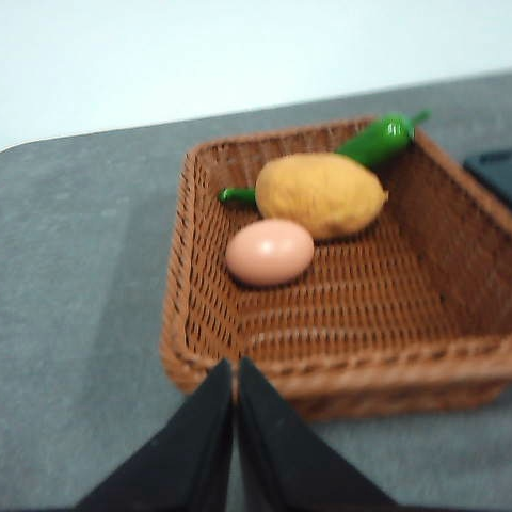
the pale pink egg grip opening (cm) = 5.8
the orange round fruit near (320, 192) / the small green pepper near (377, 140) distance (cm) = 8.7
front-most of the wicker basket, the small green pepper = wicker basket
